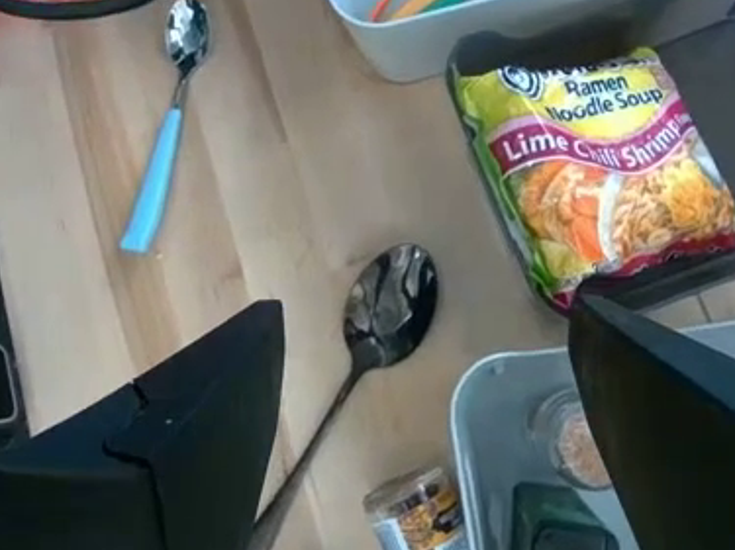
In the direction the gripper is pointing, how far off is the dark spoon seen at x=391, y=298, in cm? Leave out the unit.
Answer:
18.2
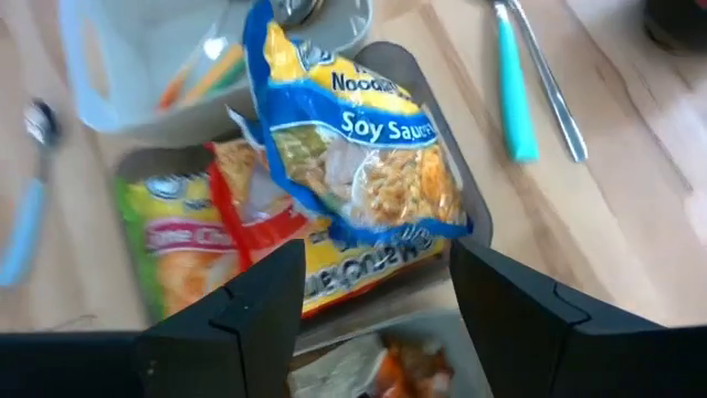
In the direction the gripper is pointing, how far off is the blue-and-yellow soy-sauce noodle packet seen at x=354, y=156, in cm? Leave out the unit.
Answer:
5.1
